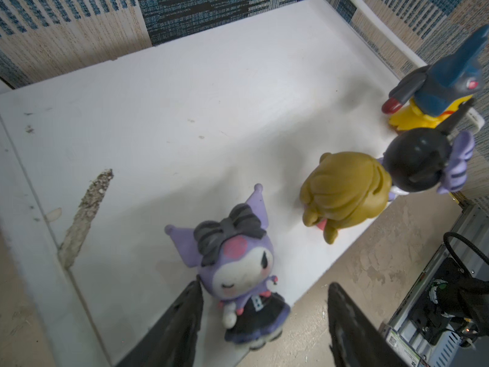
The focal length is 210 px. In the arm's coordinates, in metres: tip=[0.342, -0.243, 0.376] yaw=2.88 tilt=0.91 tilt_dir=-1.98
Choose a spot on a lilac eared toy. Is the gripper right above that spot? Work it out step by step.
Lilac eared toy: pixel (235, 264)
Where the gripper would land: (256, 293)
Offset right in the image ≈ -0.015 m
Offset up in the image ≈ 0.011 m
Image right, in the arm's axes = (cos(yaw), sin(yaw)) = (cos(2.88), sin(2.88)) = (-0.966, 0.259)
Image up, in the arm's axes = (-sin(yaw), cos(yaw)) = (-0.259, -0.966)
Move = offset right × image right + offset up × image up = -0.015 × (-0.966, 0.259) + 0.011 × (-0.259, -0.966) = (0.012, -0.015) m
Target = tip + move = (0.342, -0.243) + (0.012, -0.015) = (0.354, -0.258) m
Distance to move = √(0.012² + (-0.015)²) = 0.019 m
Lined up (within 0.02 m)? 0.019 < 0.02, so yes
